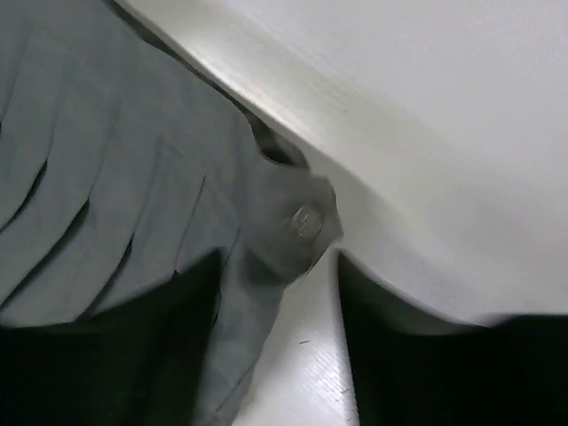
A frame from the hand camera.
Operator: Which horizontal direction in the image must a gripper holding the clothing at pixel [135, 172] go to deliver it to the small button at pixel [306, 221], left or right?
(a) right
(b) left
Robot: a
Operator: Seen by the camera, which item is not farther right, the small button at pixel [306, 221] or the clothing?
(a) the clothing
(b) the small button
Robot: a
